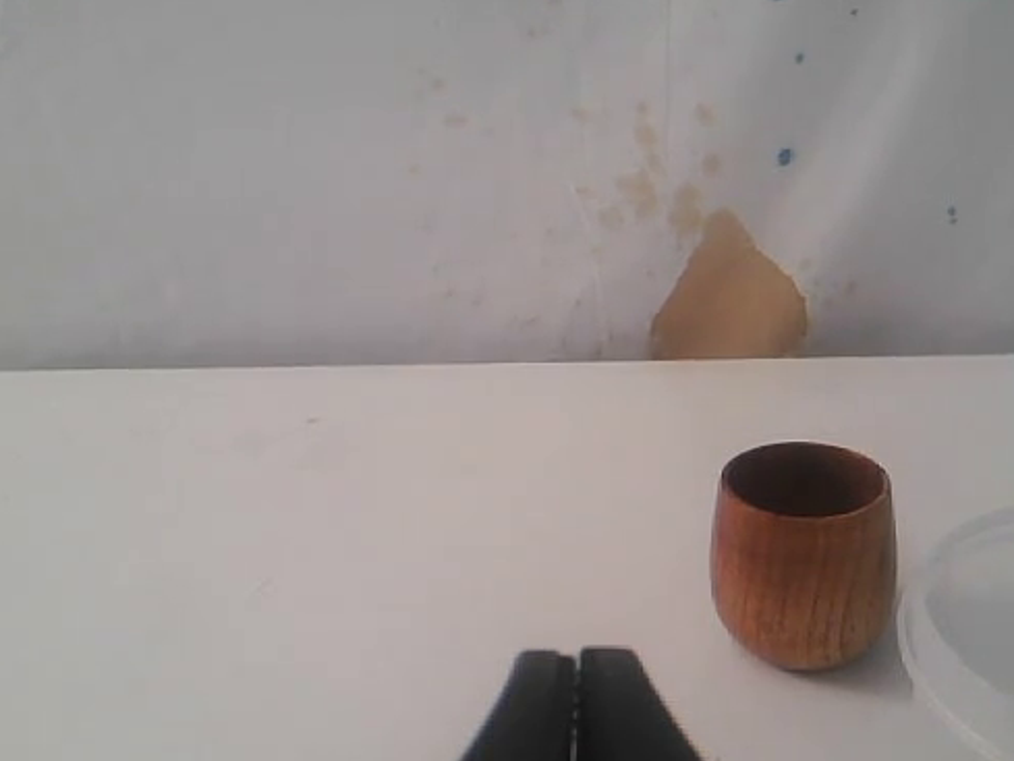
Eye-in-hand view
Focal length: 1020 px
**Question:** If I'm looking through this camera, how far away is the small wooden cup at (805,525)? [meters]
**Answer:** 0.380m

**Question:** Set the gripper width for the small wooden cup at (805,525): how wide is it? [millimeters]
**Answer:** 70mm

